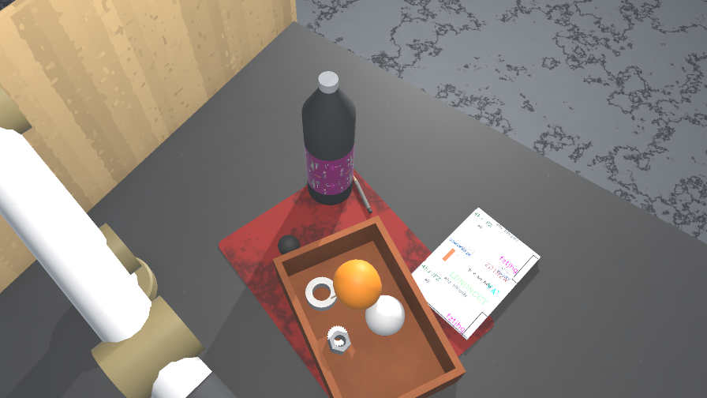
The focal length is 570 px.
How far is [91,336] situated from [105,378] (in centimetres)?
7.8

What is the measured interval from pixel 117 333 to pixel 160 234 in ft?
1.409

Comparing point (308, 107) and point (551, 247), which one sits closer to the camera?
point (308, 107)

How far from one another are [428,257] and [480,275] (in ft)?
0.330

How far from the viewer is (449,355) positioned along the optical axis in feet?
2.900

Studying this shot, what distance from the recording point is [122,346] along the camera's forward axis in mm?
642

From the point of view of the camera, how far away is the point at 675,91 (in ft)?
8.249

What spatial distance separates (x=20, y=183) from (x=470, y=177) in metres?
0.791

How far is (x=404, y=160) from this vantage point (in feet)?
3.785

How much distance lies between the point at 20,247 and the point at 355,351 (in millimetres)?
602

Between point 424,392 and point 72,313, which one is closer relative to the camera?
point 424,392

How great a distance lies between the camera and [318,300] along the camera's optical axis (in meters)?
0.978

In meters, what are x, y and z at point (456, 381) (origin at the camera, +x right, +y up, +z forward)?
(0.168, -0.299, 0.927)

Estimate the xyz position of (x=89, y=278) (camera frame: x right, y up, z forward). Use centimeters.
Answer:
(-29.8, -9.0, 64.0)

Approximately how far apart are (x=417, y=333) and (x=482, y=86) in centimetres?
174.8

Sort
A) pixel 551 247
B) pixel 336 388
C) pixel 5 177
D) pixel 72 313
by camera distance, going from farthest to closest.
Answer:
pixel 551 247
pixel 72 313
pixel 336 388
pixel 5 177

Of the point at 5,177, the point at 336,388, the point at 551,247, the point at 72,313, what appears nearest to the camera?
the point at 5,177

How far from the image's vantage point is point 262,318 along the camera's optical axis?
0.983 m

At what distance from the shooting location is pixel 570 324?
3.258 feet

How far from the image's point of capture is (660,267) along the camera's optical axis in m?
1.052

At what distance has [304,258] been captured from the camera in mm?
985

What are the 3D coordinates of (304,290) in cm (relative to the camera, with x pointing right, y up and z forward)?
(-8.6, -16.3, 100.5)
